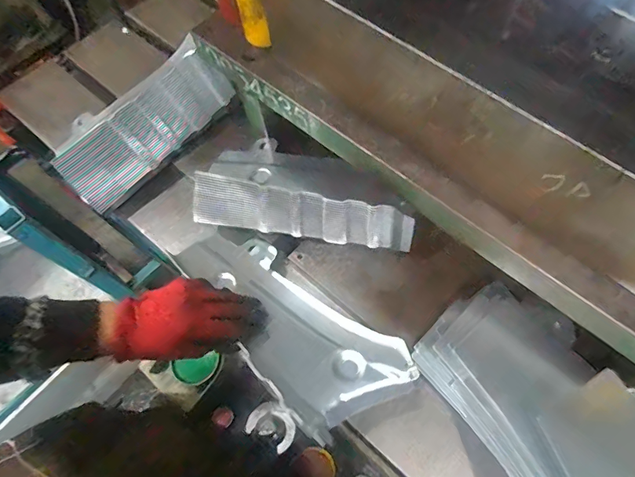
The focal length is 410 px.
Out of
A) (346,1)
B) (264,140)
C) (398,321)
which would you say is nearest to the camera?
(346,1)

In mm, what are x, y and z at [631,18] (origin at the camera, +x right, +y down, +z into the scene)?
(206, -144, 251)

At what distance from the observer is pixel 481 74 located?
1.080 ft

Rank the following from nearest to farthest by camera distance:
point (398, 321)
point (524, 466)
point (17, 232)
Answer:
point (524, 466) < point (398, 321) < point (17, 232)

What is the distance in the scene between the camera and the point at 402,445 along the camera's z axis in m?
0.494

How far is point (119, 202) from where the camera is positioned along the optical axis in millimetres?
644

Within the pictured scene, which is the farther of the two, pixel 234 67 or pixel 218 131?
pixel 218 131

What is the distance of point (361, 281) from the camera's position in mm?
544

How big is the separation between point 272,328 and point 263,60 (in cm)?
32.4

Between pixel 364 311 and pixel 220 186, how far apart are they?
9.71 inches

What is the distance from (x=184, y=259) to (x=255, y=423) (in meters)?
0.246

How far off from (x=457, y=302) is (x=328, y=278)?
0.569 ft

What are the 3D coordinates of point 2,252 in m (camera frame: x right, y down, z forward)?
(-0.833, 0.038, 1.148)

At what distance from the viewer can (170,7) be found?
867mm

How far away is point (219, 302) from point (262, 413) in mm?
233

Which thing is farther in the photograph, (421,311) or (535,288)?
(421,311)

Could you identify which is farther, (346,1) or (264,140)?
(264,140)

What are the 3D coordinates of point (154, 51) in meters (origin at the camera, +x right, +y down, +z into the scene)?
(-0.339, -0.392, 0.883)

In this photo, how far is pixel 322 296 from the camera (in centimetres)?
56.4

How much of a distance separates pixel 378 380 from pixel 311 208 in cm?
21.6

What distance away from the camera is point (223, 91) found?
0.631 meters

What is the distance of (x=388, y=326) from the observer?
20.42 inches

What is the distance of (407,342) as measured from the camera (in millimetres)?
505
